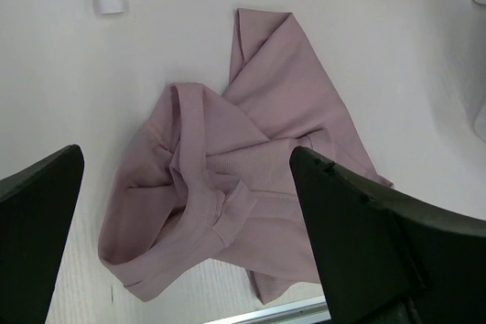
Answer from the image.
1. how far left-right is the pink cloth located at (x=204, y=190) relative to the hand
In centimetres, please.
Right by 1.0 cm.
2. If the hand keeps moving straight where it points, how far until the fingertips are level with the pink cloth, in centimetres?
About 6.3 cm.
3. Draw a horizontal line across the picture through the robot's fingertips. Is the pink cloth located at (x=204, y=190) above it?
No.
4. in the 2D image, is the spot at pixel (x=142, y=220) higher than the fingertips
No.
